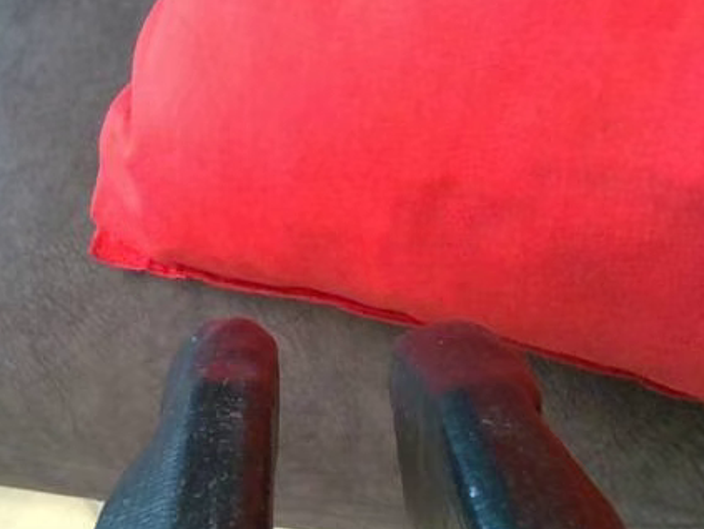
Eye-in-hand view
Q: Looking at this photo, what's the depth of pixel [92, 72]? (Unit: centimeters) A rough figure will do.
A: 28 cm.
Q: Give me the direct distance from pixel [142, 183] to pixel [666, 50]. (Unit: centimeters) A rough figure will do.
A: 16 cm.
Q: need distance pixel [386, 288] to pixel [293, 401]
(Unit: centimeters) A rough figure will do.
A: 9 cm.
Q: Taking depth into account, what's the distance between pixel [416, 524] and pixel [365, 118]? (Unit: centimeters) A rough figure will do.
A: 11 cm.
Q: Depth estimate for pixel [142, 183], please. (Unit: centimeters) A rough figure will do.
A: 22 cm.
